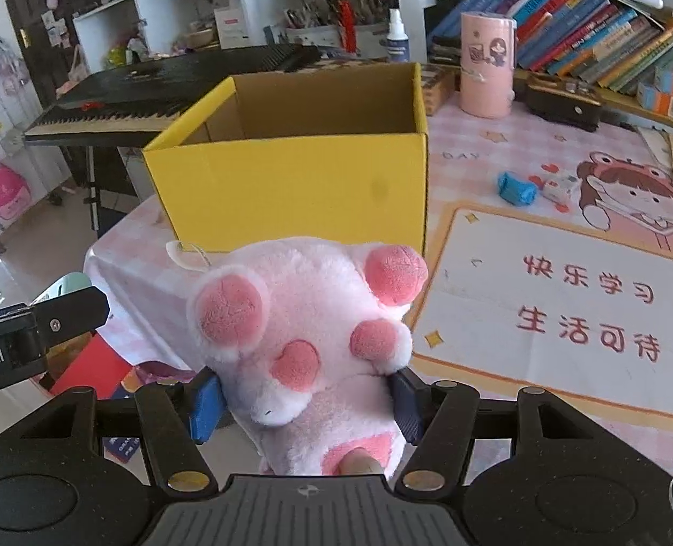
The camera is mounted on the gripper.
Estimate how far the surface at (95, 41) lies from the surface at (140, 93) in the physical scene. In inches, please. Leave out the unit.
24.7
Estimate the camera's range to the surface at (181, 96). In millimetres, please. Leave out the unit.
719
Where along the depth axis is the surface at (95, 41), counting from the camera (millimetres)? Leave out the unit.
1061
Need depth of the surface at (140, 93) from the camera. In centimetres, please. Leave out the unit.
79.1
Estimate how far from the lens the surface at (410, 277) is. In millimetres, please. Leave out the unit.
121
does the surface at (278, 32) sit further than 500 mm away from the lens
yes
